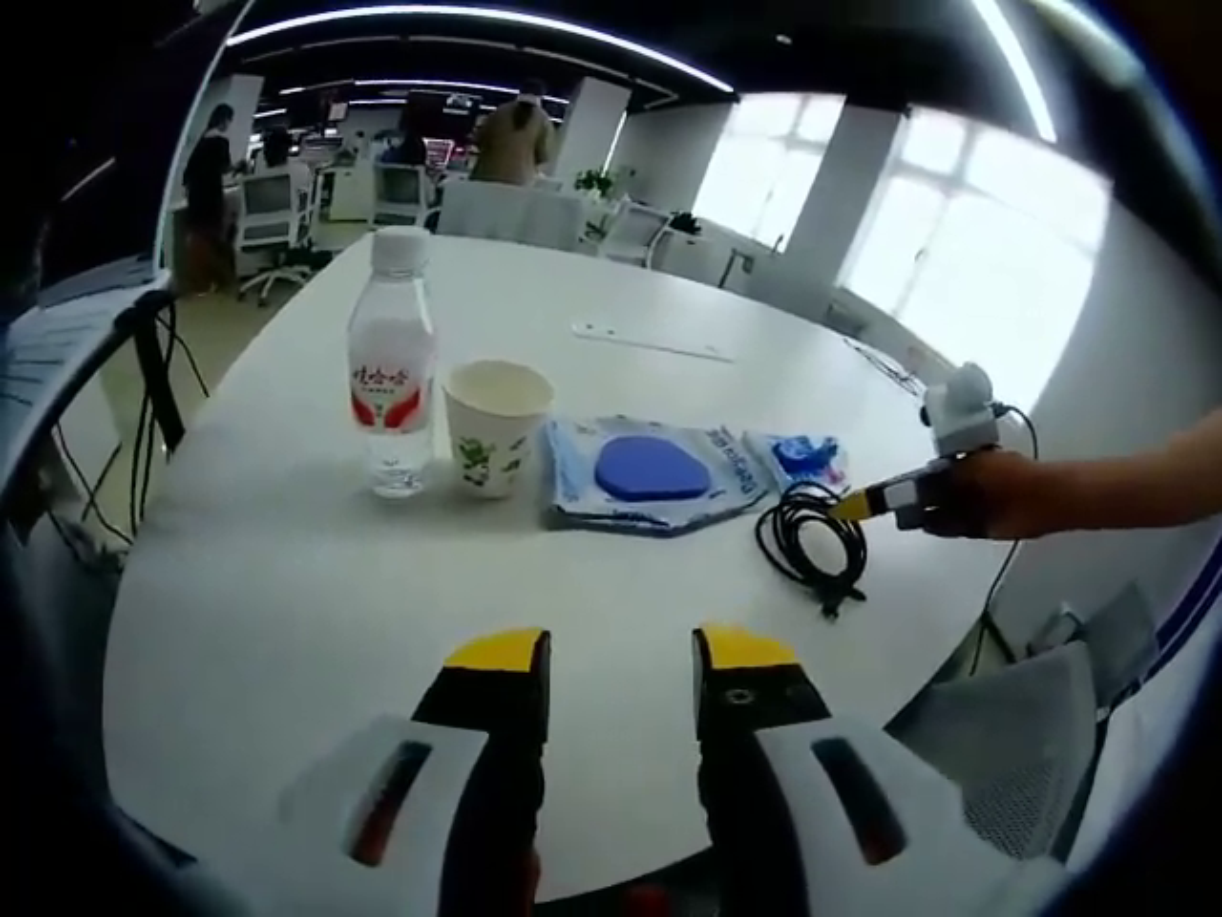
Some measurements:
Seen from the wrist camera, is moving the bottle toward the blue tissue pack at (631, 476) a move to the right or to the left?

right

How far should the paper cup at (499, 400) move left/right, up/down and forward/back, in the camera's frame, to reach where the blue tissue pack at (631, 476) is? [millimetres]

94 to the right, 56 down, 55 forward

Camera-relative depth: does the paper cup move closer or farther to get to the bottle?

closer

